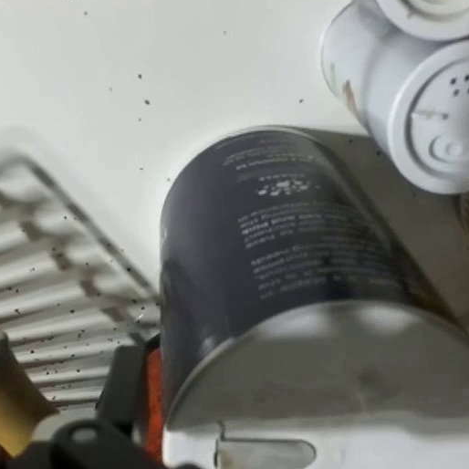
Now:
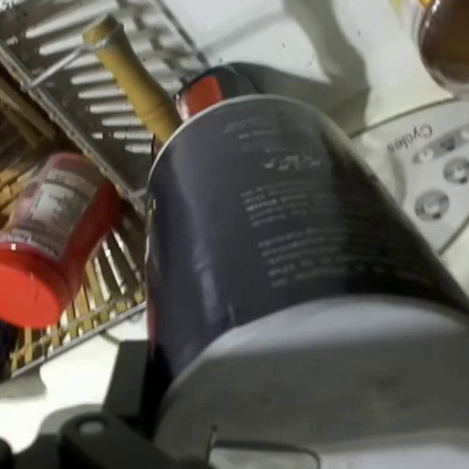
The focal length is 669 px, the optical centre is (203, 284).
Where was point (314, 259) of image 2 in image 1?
moved
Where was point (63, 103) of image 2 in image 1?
out of view
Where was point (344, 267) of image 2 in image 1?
moved
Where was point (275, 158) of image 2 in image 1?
moved
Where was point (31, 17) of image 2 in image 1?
out of view
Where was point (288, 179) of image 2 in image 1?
moved
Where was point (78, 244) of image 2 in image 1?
out of view
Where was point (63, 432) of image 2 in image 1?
on the gripper
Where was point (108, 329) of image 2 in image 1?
out of view
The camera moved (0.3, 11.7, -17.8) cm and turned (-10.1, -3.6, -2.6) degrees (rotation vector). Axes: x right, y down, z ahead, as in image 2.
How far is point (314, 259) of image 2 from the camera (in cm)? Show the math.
Same point in image 1: it moved, so can't triangulate
Depth by eye ≈ 13.8 cm
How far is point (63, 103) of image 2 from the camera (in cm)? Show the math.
Same point in image 1: out of view, so can't triangulate
Depth by eye ≈ 50.1 cm
